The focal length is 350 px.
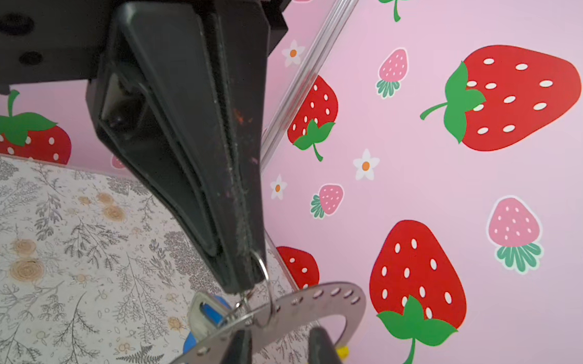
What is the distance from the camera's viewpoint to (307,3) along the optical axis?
77.6 cm

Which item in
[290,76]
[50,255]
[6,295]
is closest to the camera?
[6,295]

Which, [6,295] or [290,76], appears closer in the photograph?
[6,295]

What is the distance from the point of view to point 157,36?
0.278 feet

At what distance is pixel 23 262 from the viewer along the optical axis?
0.465 meters

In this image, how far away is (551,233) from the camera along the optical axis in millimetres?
489

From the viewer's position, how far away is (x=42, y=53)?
9.5 cm

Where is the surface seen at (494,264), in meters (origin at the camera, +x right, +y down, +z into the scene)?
(0.298, 0.112, 0.534)

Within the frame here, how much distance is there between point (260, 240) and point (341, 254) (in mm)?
647

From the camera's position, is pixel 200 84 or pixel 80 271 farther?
pixel 80 271

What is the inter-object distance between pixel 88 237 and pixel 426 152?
59.4cm

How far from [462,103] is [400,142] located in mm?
125

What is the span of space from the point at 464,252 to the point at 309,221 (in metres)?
0.338

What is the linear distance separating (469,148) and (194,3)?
582 mm

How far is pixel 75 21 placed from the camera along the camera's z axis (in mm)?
82

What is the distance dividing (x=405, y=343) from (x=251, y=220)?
59.3 centimetres

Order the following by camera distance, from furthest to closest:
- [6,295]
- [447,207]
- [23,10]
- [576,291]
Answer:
[447,207]
[576,291]
[6,295]
[23,10]

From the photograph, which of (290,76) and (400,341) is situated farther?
(290,76)

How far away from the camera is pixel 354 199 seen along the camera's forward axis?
2.403 feet

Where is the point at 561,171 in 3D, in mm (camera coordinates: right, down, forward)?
(370, -15, 490)

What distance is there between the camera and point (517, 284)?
509 millimetres

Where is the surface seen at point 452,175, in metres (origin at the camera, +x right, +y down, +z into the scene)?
(0.270, -0.012, 0.595)

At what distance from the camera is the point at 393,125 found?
0.689 meters
